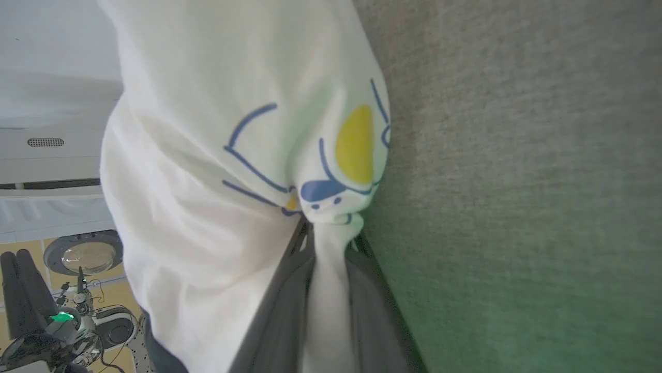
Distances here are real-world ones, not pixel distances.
Question: What's the as-the-crow-flies distance from the point at (454, 53) to the point at (487, 197)?
Answer: ~4.2 cm

Question: What's the depth to the point at (430, 144)?
Answer: ~8.0 cm

Question: Checking: how far is the point at (522, 203) from the point at (510, 279)?
Answer: ~2.3 cm

